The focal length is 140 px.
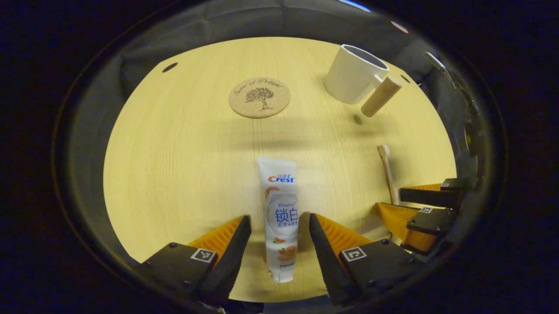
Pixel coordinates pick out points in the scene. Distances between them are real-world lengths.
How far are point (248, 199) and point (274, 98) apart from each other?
165 millimetres

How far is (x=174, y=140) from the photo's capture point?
16.9 cm

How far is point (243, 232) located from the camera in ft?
0.385

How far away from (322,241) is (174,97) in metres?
0.339

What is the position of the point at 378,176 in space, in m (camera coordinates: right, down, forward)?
(0.154, 0.027, 0.176)

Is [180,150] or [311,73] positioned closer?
[180,150]

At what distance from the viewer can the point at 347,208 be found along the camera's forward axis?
16.2 cm

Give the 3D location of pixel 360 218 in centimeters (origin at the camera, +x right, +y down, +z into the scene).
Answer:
(11.5, 9.2, 15.9)

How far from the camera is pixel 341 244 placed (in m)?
0.080

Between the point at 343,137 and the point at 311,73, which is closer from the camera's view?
the point at 343,137

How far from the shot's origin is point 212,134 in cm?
17.5

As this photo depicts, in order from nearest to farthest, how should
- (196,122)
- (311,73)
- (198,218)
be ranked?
(198,218), (196,122), (311,73)

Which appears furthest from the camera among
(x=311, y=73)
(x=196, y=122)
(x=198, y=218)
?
(x=311, y=73)

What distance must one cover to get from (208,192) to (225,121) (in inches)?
4.35

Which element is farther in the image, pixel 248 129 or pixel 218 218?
pixel 248 129

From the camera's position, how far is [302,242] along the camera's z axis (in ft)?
0.487

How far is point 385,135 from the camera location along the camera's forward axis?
197 mm

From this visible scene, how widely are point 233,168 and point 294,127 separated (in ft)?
0.331

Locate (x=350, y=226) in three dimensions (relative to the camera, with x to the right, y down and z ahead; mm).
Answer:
(98, 104, 156)

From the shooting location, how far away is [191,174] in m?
0.160

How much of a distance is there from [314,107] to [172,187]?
24.9 cm

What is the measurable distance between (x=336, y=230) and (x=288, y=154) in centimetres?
11.4

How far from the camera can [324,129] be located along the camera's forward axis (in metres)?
0.187
